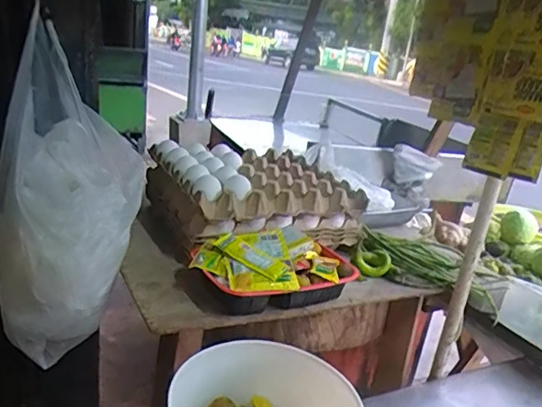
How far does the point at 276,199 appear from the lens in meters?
0.80

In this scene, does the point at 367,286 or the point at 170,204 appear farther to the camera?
the point at 170,204

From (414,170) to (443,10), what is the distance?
0.55m

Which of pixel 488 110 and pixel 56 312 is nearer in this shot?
pixel 56 312

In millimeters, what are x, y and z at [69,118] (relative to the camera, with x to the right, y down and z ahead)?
(-287, -122, 736)

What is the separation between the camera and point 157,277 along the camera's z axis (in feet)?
2.29

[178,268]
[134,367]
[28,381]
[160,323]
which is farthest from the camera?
[134,367]

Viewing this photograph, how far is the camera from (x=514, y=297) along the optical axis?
91.2cm

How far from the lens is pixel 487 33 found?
71.1 cm

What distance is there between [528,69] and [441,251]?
0.39 m

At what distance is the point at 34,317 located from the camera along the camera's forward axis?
0.63 metres

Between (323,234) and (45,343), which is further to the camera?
(323,234)

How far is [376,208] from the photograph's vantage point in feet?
3.23

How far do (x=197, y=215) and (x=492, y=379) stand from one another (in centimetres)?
54.2

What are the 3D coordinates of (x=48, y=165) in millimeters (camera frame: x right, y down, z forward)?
(-291, -50, 674)

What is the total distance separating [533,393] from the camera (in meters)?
0.81

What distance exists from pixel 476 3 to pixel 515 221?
0.66 metres

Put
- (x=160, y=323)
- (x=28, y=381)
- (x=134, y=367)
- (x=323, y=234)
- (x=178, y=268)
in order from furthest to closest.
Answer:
(x=134, y=367)
(x=28, y=381)
(x=323, y=234)
(x=178, y=268)
(x=160, y=323)

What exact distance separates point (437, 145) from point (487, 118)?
0.59m

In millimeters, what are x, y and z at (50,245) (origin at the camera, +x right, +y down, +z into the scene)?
(-270, 52, 625)

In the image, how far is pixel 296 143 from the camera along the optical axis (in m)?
2.32

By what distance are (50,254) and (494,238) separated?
1.00 m

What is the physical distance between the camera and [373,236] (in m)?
0.89
